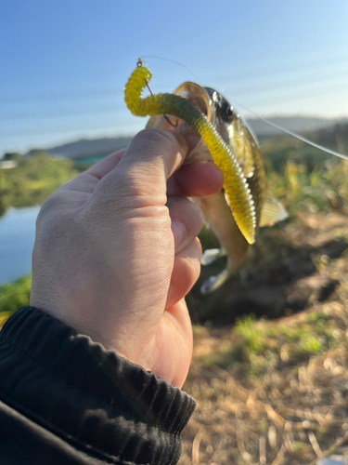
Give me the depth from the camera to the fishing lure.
0.231 m.
